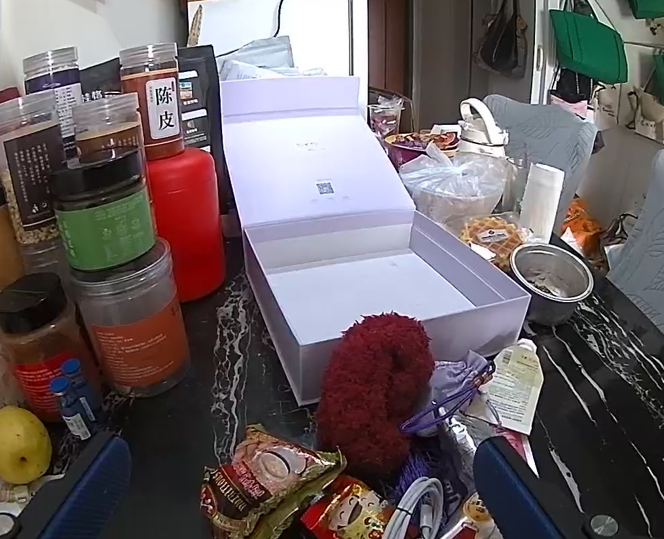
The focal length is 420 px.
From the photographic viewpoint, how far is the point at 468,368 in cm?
28.2

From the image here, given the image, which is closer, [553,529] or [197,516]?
[553,529]

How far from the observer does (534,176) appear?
0.528 metres

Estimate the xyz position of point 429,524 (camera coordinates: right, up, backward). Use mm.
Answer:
(60, -145, -204)

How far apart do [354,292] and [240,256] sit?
167mm

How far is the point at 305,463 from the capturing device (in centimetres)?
20.7

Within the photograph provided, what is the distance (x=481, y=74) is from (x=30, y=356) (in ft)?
10.864

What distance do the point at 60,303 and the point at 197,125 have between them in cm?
30.6

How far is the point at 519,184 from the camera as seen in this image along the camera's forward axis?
593 mm

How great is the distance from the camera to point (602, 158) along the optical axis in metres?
2.002

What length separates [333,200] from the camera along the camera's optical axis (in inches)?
19.94

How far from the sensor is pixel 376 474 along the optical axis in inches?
9.25

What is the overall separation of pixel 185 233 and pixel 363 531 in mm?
315

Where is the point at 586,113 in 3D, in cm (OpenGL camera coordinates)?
(131.3, 82.8, -174.7)

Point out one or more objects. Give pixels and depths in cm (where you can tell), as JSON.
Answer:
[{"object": "lemon", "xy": [18, 443], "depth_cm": 19.8}, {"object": "purple drawstring pouch", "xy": [456, 382], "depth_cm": 27.5}, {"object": "open white box", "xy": [388, 290], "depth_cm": 45.4}, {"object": "coiled white cable", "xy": [412, 525]}, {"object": "red canister", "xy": [191, 222], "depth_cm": 39.6}, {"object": "black marble table", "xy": [633, 399], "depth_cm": 30.6}]

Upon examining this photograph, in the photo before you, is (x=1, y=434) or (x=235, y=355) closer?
(x=1, y=434)

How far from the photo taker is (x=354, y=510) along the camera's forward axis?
7.74 inches

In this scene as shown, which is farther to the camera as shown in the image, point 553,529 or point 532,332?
point 532,332
